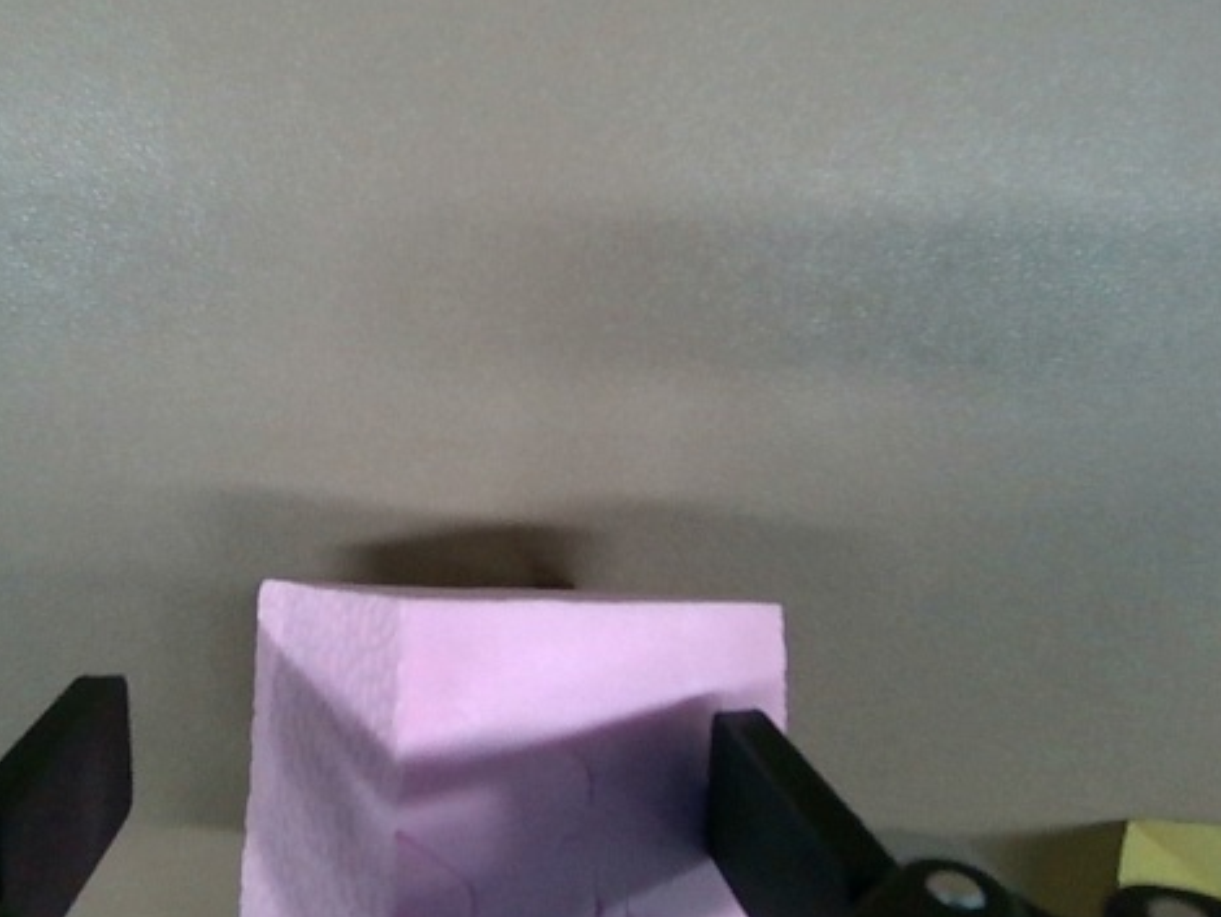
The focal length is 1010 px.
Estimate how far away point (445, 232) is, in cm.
19.1
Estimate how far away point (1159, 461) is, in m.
0.198
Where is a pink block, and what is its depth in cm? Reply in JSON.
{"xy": [476, 772], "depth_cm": 12.9}
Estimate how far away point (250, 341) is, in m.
0.192
